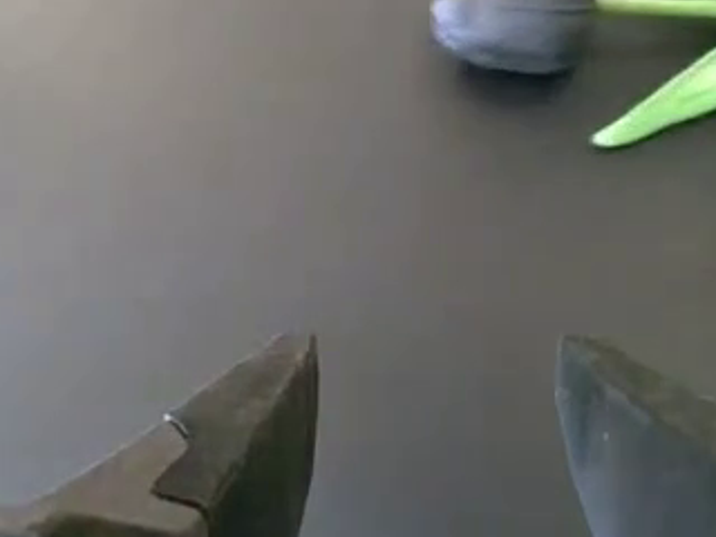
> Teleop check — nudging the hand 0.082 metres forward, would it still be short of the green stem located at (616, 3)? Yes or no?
yes
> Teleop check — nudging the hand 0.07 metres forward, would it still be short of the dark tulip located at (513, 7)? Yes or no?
yes
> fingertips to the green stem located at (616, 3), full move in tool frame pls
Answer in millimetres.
right by 55 millimetres, up by 49 millimetres and forward by 116 millimetres
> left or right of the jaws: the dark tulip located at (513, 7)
right
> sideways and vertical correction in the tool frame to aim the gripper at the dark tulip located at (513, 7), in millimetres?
right by 24 millimetres and up by 48 millimetres
